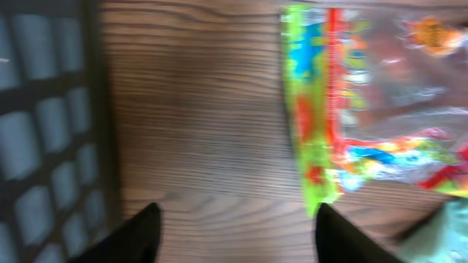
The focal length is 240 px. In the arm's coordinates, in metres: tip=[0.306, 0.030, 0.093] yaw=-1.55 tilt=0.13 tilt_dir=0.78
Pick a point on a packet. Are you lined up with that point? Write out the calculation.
Packet: at (376, 65)
Going straight down, the gripper lands at: (245, 127)
Error right in the picture ≈ 0.081 m
Error up in the picture ≈ 0.052 m
Picture right, in the arm's axes = (cos(yaw), sin(yaw)) = (cos(-1.55), sin(-1.55)) = (0.021, -1.000)
Picture up, in the arm's axes = (-sin(yaw), cos(yaw)) = (1.000, 0.021)
Move = error right × picture right + error up × picture up = 0.081 × (0.021, -1.000) + 0.052 × (1.000, 0.021) = (0.054, -0.080) m
Target = tip + move = (0.306, 0.030) + (0.054, -0.080) = (0.360, -0.050) m
Distance to move = √(0.054² + (-0.080)²) = 0.097 m
Lined up (within 0.02 m)? 0.097 ≥ 0.02, so no
